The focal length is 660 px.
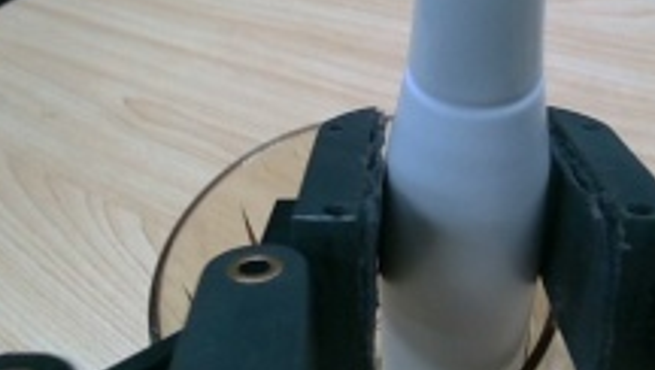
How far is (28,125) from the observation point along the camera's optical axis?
347 mm

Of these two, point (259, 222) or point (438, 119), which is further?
point (259, 222)

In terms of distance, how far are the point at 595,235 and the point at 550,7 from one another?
0.29m

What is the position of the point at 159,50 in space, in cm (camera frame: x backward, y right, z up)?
(-37.5, -9.3, 7.6)

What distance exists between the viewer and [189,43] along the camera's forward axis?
0.38 meters

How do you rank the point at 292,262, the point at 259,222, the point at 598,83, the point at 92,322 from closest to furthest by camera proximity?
the point at 292,262
the point at 259,222
the point at 92,322
the point at 598,83

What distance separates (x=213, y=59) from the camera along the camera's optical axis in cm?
35.9

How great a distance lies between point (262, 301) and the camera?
0.220ft

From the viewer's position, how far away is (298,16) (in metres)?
0.37

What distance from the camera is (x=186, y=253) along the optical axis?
0.12 m

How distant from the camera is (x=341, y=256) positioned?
0.249 feet

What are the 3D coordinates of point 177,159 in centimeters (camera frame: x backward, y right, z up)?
(-30.8, -6.7, 1.2)

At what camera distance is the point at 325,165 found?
87 millimetres

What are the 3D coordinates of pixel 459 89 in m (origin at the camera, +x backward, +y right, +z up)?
(-0.079, 0.016, 0.012)

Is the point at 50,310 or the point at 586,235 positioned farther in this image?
the point at 50,310

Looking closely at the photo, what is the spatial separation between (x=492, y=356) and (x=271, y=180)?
0.208 ft

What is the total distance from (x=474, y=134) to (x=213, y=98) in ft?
0.88

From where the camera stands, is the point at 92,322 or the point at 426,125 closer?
the point at 426,125

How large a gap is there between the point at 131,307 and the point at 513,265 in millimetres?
194

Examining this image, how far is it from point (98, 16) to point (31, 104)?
84 millimetres

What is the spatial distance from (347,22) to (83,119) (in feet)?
0.47

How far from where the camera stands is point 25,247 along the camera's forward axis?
0.29m

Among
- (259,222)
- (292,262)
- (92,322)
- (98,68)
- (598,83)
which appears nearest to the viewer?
(292,262)
